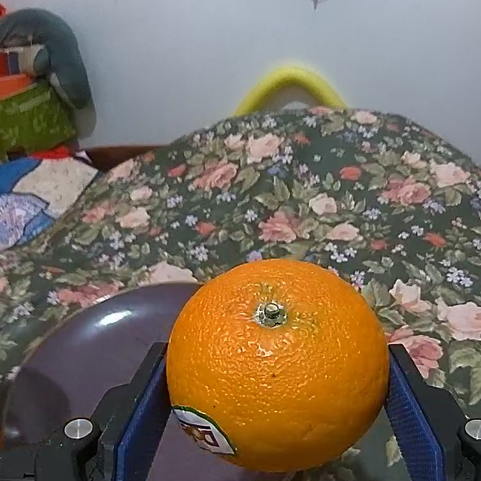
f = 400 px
**Would the stickered orange at [278, 357] go between two walls 1.1 inches apart? Format: JSON**
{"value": false}

